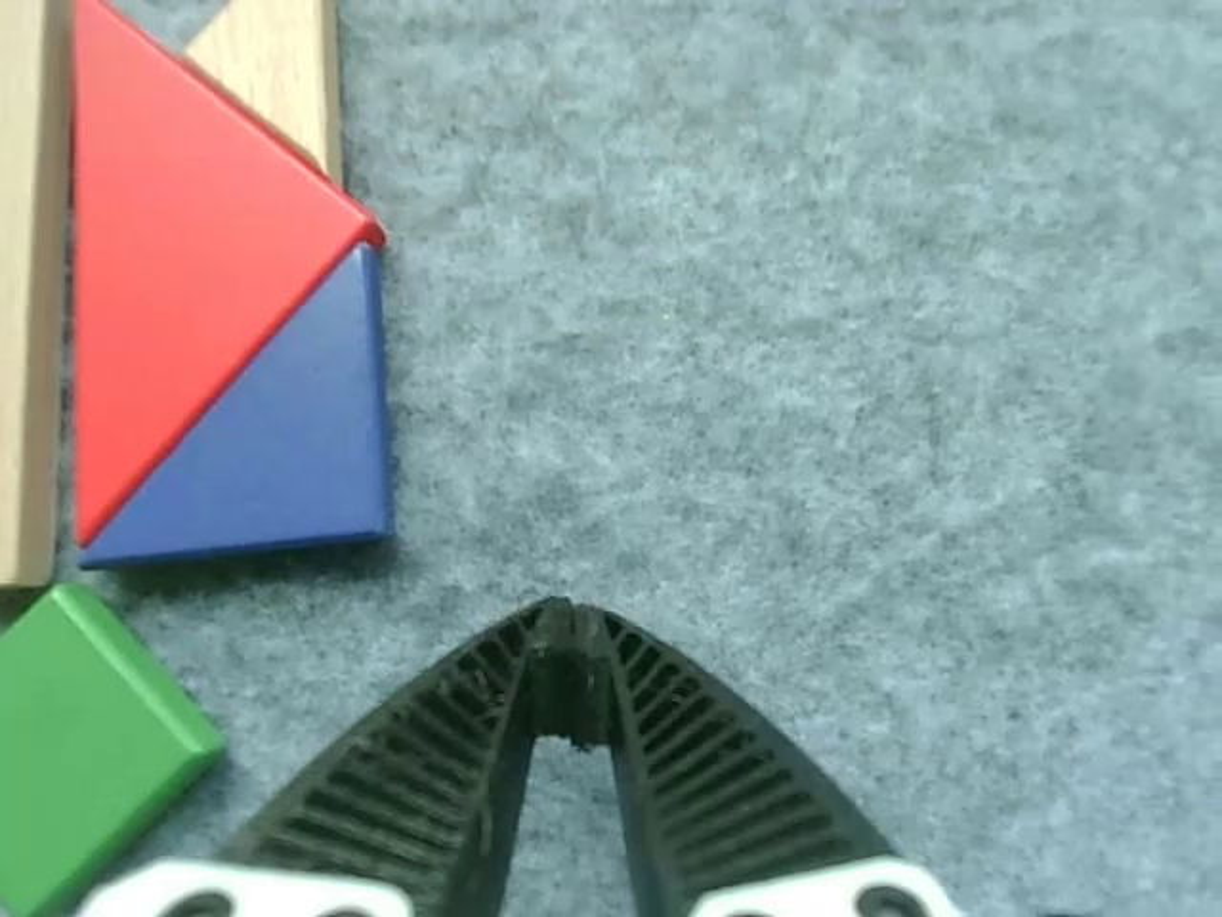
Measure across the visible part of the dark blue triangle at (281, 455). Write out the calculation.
Actual size ≈ 3.2 cm
Endpoints: (219, 399), (374, 538)
Size in the image = sqrt((374 - 219)^2 + (538 - 399)^2) = 208 px
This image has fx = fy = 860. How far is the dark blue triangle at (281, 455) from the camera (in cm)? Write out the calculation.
Depth = focal length * actual size / size in the image = 860 * 3.2 / 208 = 13.2 cm
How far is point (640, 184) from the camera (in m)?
0.145
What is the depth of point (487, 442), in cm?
13.8
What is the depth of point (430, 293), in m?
0.142
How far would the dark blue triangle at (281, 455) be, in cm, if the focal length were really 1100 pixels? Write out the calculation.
Depth = focal length * actual size / size in the image = 1100 * 3.2 / 208 = 16.9 cm
